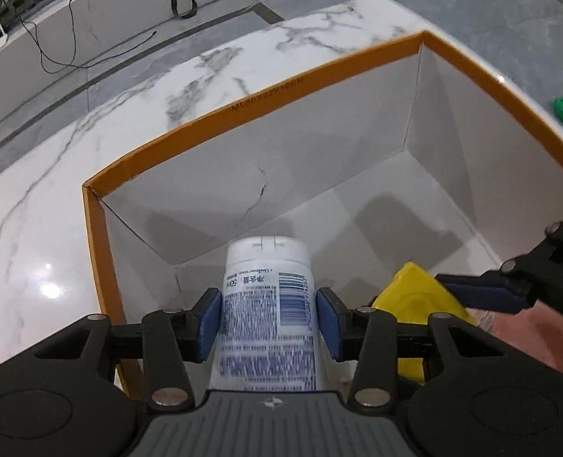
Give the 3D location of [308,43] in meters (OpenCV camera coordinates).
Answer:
(0.032, -0.208, 0.350)

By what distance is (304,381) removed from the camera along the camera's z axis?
10.9 cm

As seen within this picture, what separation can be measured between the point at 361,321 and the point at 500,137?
12.8cm

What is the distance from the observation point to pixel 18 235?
0.931 feet

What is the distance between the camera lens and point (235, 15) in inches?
45.76

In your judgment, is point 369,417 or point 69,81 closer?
point 369,417

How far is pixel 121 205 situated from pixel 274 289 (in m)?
0.096

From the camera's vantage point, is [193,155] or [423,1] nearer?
[193,155]

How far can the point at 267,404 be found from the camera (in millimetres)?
61

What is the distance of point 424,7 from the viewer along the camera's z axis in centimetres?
107.8

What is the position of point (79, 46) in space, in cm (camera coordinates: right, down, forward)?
(-83.6, -74.5, 110.8)

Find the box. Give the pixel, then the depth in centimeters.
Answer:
(271, 102), 16.2 centimeters

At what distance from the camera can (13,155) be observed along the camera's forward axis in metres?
0.989

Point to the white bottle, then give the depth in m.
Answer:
(266, 313), 0.119 m

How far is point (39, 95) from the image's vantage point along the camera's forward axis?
45.81 inches

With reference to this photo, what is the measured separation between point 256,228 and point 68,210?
19.3cm

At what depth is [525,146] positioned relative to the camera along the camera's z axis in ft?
0.450

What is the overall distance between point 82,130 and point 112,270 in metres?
0.285
